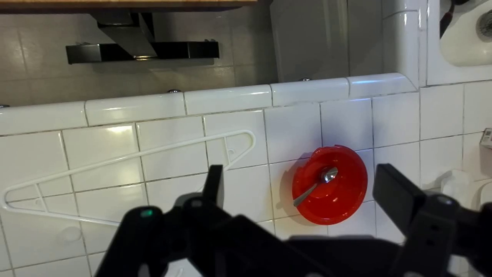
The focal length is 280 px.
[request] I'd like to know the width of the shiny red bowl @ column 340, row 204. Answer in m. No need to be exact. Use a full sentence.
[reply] The width of the shiny red bowl @ column 340, row 204 is 0.15 m.
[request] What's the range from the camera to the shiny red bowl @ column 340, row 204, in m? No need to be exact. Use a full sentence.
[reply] In camera coordinates, the shiny red bowl @ column 340, row 204 has a depth of 0.54 m.
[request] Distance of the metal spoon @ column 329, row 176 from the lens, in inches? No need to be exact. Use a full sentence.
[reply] The distance between the lens and the metal spoon @ column 329, row 176 is 21 in.
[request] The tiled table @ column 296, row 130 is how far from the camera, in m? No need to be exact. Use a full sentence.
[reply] The camera is separated from the tiled table @ column 296, row 130 by 0.52 m.
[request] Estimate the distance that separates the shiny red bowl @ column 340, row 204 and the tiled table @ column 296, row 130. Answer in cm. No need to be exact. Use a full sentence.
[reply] The direct distance between the shiny red bowl @ column 340, row 204 and the tiled table @ column 296, row 130 works out to 17 cm.
